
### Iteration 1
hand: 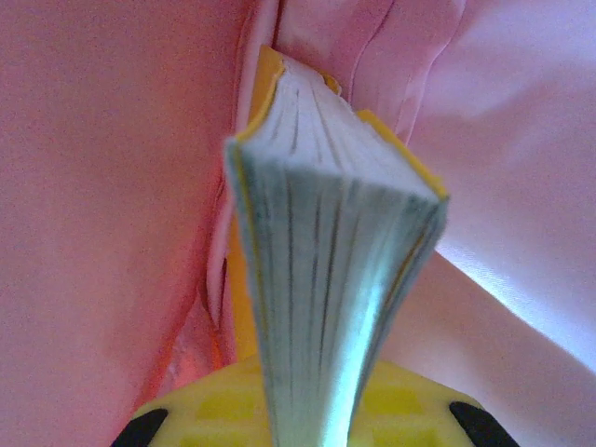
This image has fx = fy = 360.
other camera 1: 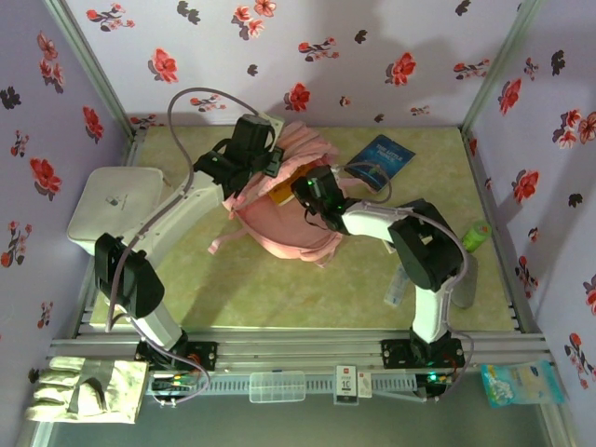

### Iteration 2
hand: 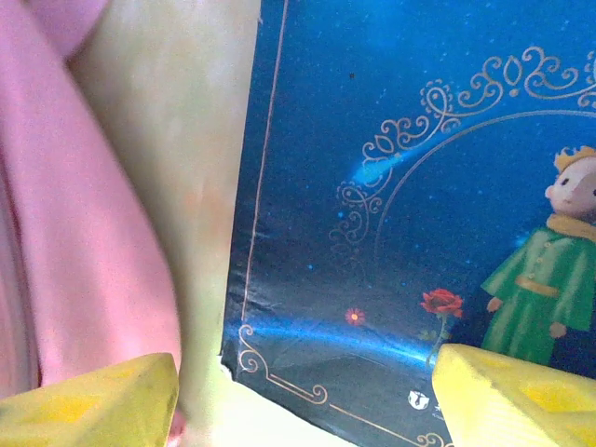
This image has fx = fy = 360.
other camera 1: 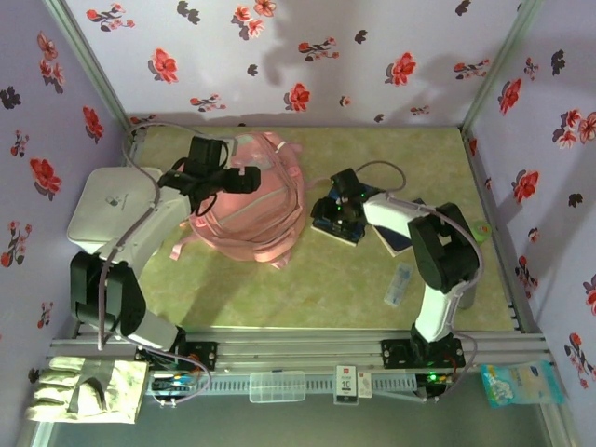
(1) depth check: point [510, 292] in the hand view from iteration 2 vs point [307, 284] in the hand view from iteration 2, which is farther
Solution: Point [307, 284] in the hand view from iteration 2 is the farther one.
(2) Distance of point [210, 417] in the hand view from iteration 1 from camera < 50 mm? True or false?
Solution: false
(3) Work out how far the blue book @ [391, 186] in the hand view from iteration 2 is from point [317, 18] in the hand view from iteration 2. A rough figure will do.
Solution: Straight line: 46 mm.
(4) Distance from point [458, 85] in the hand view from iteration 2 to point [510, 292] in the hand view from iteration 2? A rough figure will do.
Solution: They're about 49 mm apart.
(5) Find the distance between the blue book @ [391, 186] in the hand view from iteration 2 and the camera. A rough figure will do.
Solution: 92 mm.
